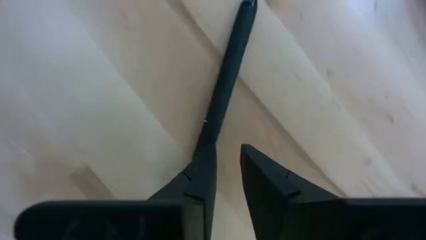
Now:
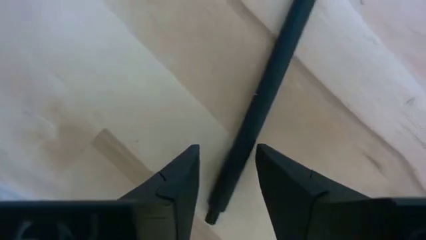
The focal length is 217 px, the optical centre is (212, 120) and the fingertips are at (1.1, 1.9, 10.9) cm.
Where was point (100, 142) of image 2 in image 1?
[76, 177]
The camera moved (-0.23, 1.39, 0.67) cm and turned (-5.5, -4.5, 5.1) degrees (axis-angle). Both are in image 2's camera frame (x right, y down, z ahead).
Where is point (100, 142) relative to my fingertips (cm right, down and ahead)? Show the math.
In image 1: (76, 177)
Lens distortion: small
Corrected for the turn = (76, 177) rotated by (5.5, 4.5, -5.1) degrees = (106, 164)
Disparity in y = 164 - 142 = 22 px
Pixels from centre = 164 - 120 = 44 px
Depth = (focal length × move down - pixels from centre × move ahead) / disparity = (217 × 1.39 - 44 × 0.67) / 22 = (301.63 - 29.48) / 22 = 272.15 / 22 = 12.4 cm
Right of the camera = (x - centre x) × depth / focal length = (100 - 212) × 12.4 / 217 = -6.4 cm
Down from the camera = (y - centre y) × depth / focal length = (142 - 120) × 12.4 / 217 = 1.3 cm
From the fingertips = (right, down, depth) - fingertips = (-6.4, 1.3, 12.4) - (1.1, 1.9, 10.9) = (-7.5, -0.6, 1.5) cm
If I closed now, would that point be between the fingertips? no
